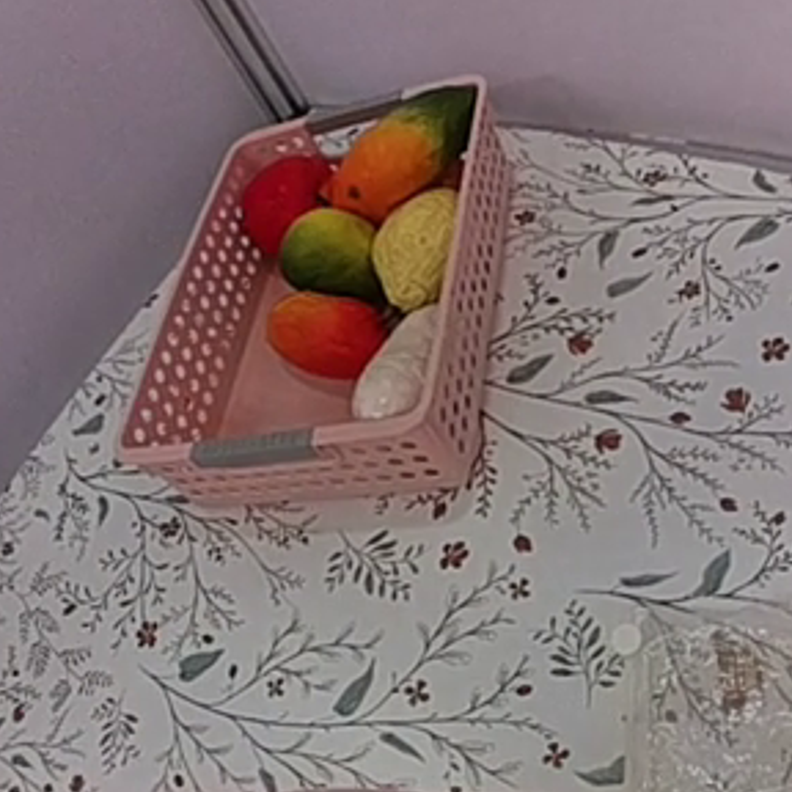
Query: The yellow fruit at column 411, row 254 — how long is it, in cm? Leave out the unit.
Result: 7.2
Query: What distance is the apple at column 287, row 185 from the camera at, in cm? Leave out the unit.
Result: 63.8
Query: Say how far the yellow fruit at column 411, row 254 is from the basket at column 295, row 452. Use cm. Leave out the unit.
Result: 15.0
